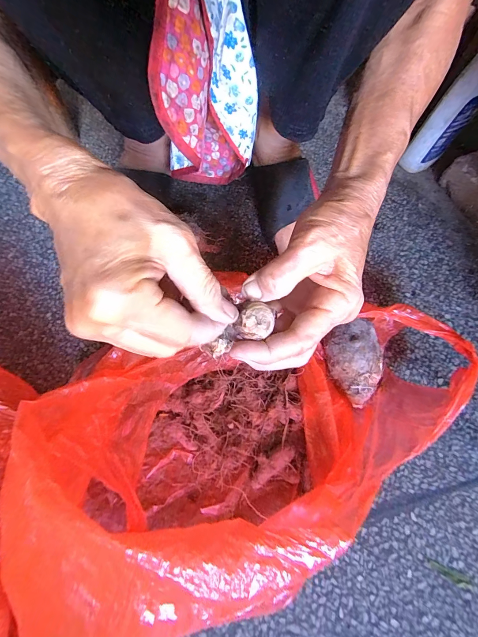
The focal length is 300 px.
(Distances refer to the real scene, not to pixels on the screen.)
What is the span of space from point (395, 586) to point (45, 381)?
1.258ft

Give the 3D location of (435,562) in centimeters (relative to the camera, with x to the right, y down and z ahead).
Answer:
(17.5, 21.1, 29.9)

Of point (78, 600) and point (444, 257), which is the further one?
point (444, 257)

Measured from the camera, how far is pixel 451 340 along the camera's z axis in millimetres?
289

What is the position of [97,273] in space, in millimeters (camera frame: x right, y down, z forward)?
(-62, -21, 132)

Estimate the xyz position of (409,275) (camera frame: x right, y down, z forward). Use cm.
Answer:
(22.4, -6.2, 39.2)

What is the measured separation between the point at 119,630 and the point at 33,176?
229 mm

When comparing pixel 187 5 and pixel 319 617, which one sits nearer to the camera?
pixel 187 5

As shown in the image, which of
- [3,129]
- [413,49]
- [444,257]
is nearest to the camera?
[3,129]

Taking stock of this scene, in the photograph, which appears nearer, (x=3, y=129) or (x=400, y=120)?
(x=3, y=129)

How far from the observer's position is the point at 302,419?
311 millimetres

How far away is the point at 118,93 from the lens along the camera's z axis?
0.24 m

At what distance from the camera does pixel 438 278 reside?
388 millimetres

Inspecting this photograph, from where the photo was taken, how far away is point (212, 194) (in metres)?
0.44

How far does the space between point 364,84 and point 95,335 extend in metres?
0.27

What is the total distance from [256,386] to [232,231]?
8.73 inches

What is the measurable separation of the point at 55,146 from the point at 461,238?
0.48 metres

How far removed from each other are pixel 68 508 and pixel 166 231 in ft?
0.48

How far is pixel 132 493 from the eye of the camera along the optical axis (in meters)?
0.26

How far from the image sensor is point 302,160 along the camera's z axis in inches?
14.34

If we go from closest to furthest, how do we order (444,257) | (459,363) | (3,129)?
(3,129)
(459,363)
(444,257)

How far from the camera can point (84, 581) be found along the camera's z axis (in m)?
0.17

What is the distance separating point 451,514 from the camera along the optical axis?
1.014 feet
